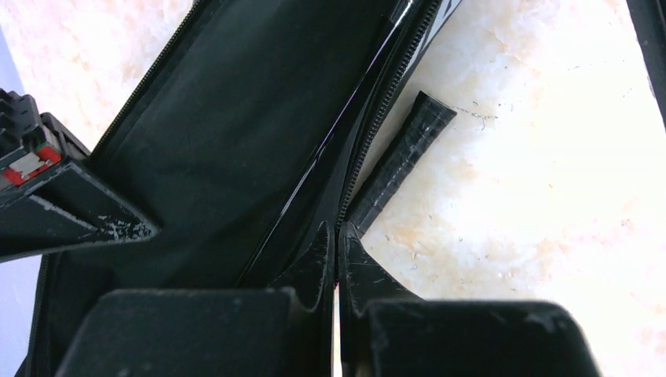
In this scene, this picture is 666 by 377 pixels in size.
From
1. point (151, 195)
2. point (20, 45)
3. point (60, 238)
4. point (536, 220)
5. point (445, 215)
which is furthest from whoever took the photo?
point (20, 45)

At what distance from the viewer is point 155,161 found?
8.04 inches

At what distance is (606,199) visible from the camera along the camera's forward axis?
21.7cm

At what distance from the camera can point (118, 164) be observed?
0.197 m

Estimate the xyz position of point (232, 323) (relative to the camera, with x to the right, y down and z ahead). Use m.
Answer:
(-0.010, 0.013, 0.032)

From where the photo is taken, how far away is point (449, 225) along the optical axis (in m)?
0.267

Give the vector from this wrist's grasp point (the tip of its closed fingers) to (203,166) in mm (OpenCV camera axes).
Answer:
(-85, -33, 63)

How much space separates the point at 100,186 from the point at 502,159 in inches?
9.89

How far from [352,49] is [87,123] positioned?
1.467 feet

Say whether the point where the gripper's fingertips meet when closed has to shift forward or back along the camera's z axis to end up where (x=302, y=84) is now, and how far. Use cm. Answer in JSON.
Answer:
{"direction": "forward", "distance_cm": 6.1}

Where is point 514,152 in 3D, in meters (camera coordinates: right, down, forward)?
(0.123, -0.025, 0.236)

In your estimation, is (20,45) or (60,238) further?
(20,45)

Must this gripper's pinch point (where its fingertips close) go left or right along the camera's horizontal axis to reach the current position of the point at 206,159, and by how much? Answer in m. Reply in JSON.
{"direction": "left", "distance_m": 0.082}

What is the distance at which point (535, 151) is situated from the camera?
230mm

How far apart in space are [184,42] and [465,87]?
18.6 cm

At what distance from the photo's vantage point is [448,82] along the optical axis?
0.248 metres

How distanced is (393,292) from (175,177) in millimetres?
177

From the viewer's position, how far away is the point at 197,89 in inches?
7.80

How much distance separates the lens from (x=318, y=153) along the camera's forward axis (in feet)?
0.731

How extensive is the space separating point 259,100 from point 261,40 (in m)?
0.035

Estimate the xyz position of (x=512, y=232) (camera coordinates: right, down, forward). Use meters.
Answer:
(0.127, 0.032, 0.247)

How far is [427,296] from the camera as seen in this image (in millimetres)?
286

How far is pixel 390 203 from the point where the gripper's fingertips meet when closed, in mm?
143

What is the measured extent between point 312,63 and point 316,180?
74 millimetres

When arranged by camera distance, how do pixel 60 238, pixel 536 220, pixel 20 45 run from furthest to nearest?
pixel 20 45 → pixel 536 220 → pixel 60 238

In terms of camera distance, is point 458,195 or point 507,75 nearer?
point 507,75
